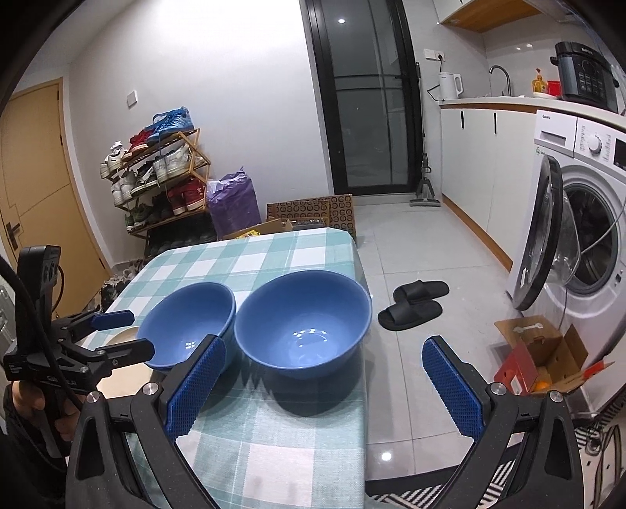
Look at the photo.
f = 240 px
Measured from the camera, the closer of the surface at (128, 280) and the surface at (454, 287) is the surface at (454, 287).
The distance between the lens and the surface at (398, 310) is ninety-one centimetres.
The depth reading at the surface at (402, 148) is one hundred seventy-one centimetres.
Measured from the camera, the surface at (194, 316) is thirty-six centimetres away.
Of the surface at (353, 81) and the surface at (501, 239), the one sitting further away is the surface at (353, 81).
